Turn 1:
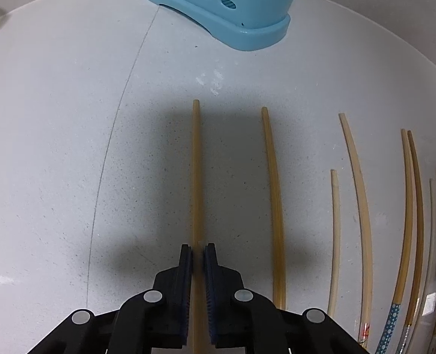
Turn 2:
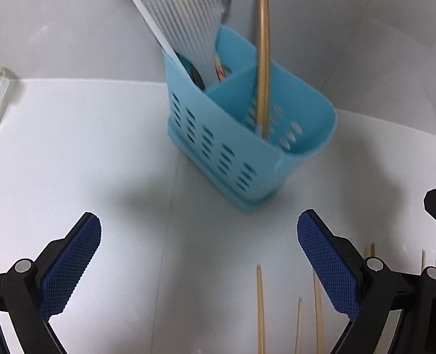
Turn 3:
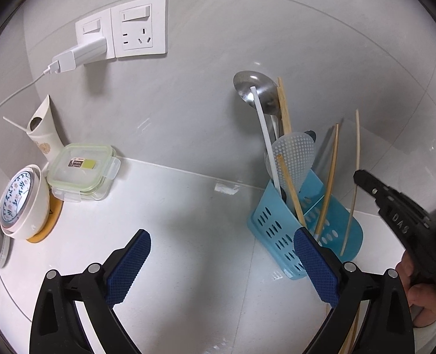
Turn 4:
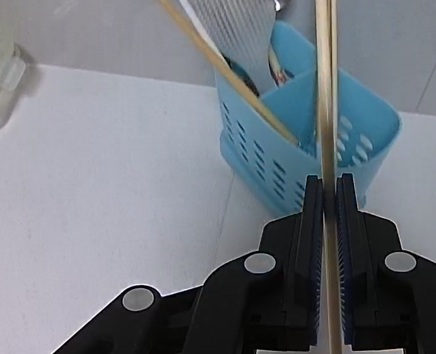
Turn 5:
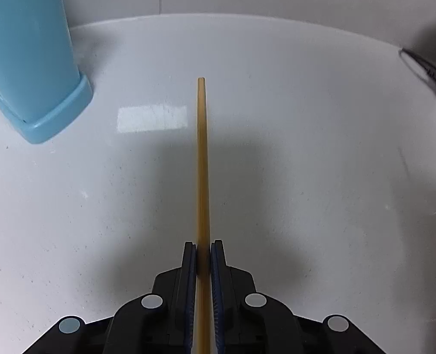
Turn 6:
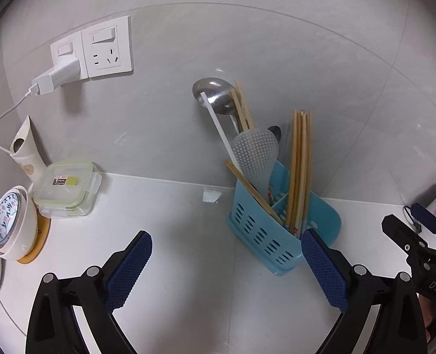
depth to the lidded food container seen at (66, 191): 11in.
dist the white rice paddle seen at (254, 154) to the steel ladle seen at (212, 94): 4in.
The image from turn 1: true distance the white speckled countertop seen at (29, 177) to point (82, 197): 2in.
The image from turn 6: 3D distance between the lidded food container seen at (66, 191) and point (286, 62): 18in.
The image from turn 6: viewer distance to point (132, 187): 15in.
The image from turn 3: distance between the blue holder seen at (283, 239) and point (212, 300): 6in.
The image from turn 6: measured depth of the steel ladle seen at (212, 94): 8in.
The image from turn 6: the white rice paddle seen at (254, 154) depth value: 9in.
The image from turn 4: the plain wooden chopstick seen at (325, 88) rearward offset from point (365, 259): 2in.
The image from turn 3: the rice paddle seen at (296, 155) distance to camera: 8in.
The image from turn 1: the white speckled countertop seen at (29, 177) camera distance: 5in.
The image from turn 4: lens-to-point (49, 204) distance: 16in.
